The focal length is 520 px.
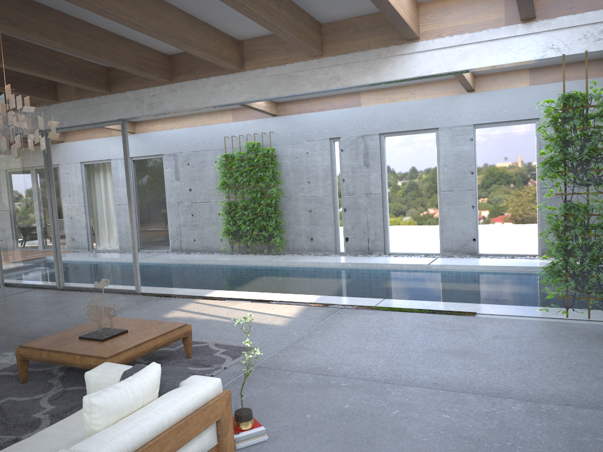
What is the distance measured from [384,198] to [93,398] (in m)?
8.69

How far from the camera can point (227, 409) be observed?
310 centimetres

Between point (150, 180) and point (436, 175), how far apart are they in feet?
23.9

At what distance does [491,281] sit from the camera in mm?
7975

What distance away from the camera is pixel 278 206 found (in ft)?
38.1

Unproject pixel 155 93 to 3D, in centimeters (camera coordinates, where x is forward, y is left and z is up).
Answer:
(754, 211, 191)

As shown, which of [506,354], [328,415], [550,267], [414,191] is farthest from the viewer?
[414,191]

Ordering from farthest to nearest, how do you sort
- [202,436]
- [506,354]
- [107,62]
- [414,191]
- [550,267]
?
1. [414,191]
2. [107,62]
3. [550,267]
4. [506,354]
5. [202,436]

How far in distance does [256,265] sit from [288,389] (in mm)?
6835

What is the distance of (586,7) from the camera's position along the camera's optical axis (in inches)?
200

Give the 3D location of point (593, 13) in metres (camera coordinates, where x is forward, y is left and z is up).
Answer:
(5.05, -2.83, 2.06)

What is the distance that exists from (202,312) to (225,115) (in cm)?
659

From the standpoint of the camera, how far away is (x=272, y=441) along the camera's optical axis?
3336mm

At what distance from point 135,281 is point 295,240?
4.21 metres

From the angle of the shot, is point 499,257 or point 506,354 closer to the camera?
point 506,354

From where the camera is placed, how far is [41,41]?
18.4ft

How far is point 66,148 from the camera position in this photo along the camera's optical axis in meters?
8.69

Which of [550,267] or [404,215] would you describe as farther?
[404,215]

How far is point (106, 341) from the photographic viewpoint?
179 inches

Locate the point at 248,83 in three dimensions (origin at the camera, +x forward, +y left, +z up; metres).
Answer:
(6.86, 0.70, 1.88)

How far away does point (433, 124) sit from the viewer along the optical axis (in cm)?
1003

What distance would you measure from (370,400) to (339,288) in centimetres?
426
